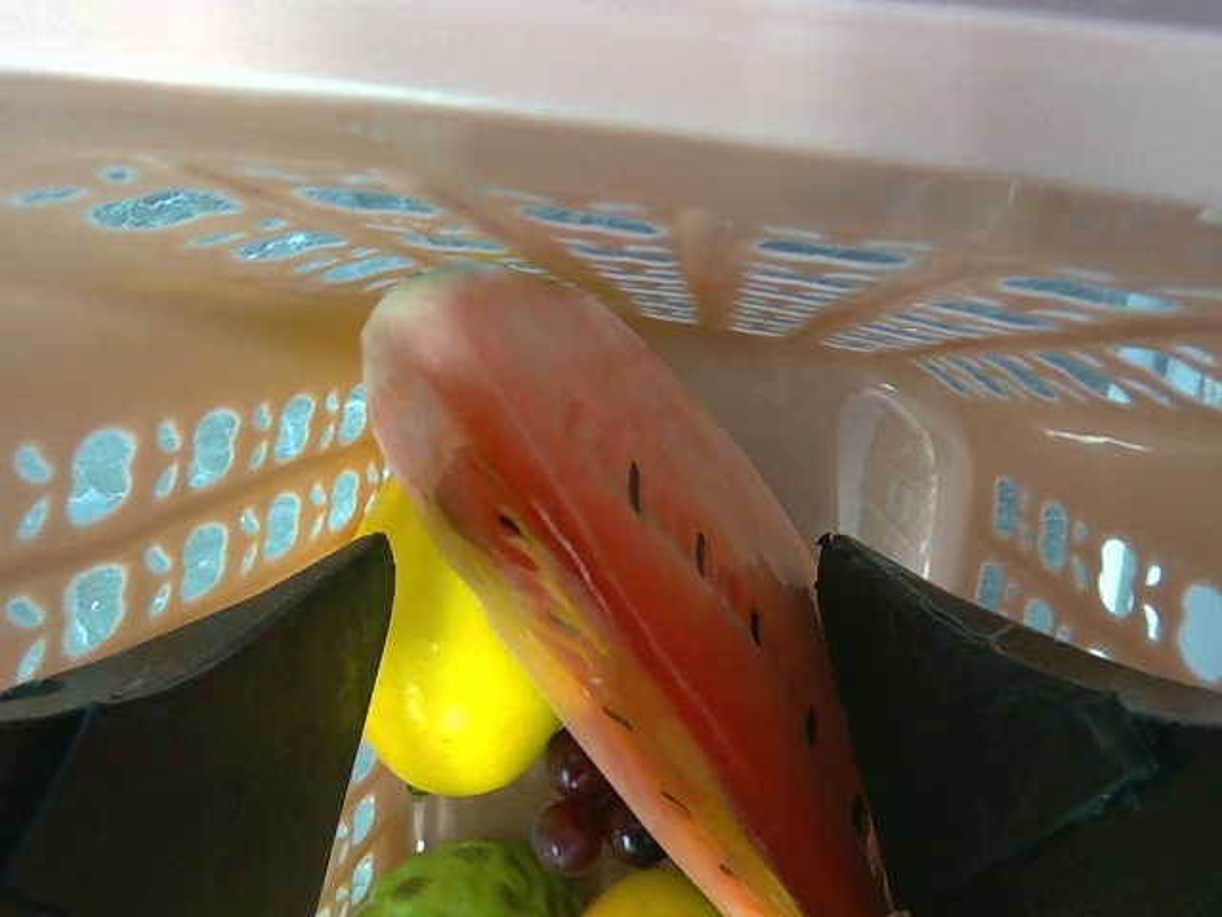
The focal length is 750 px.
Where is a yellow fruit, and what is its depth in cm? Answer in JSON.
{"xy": [449, 688], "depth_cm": 16.8}
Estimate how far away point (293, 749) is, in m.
0.103
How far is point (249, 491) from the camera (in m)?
0.144
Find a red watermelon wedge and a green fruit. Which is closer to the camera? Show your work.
Red watermelon wedge: at (631, 574), depth ≈ 10.2 cm
Green fruit: at (470, 883), depth ≈ 20.1 cm
Compare the depths: 10.2 < 20.1
Answer: red watermelon wedge
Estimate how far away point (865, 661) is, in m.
0.119
